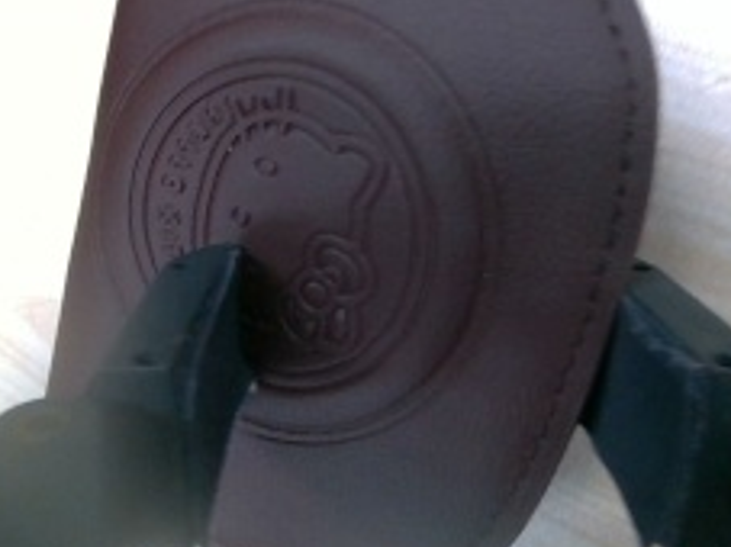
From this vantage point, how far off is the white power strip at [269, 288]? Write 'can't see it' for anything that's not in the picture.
can't see it

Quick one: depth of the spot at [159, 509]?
From where the picture was taken, the spot at [159, 509] is about 71 mm away.

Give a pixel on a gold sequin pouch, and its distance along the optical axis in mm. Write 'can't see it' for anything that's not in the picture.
can't see it

